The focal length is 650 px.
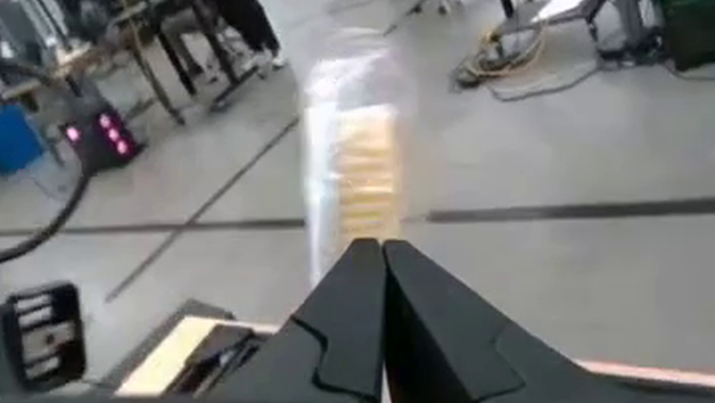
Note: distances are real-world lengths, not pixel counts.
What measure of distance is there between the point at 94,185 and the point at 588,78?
138.65 inches

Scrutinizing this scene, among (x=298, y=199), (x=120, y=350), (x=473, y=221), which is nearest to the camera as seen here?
(x=473, y=221)

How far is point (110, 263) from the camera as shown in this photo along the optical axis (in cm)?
342.4

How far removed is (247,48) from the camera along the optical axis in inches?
213.69

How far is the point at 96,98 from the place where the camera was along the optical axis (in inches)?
197.29

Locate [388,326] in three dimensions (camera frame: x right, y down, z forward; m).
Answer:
(0.004, 0.017, 0.088)

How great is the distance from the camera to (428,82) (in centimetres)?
381.8

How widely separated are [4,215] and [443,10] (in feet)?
12.375

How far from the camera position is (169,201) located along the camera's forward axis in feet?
12.534

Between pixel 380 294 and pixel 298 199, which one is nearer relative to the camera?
pixel 380 294

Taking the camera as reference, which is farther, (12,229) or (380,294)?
(12,229)

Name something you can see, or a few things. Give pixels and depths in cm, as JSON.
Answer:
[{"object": "brush", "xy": [356, 163], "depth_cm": 11.7}]

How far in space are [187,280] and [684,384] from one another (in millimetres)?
2672

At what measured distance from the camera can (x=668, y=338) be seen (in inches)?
65.80

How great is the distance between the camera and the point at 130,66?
221.15 inches

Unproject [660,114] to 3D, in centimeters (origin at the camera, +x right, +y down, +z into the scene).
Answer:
(117.0, -34.2, 254.4)

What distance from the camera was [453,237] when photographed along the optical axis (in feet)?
7.907

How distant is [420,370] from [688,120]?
8.764 feet
